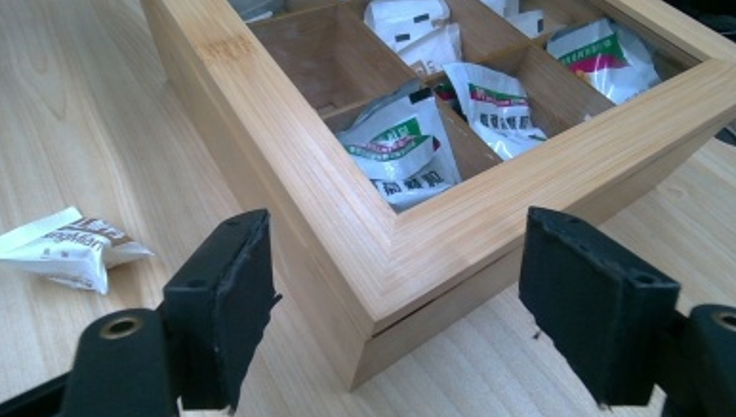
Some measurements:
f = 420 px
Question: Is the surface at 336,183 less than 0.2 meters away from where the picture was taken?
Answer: yep

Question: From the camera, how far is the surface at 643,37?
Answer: 0.223 meters

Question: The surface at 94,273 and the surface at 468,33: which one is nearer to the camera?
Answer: the surface at 94,273

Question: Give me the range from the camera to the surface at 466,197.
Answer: 0.128 meters

